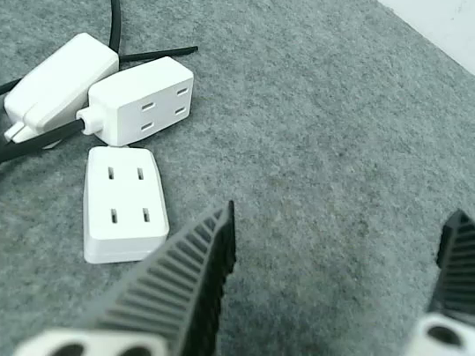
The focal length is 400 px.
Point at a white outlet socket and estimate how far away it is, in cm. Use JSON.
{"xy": [124, 203], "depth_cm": 15.5}
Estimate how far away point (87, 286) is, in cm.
15.7
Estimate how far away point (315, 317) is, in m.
0.20
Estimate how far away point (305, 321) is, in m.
0.19
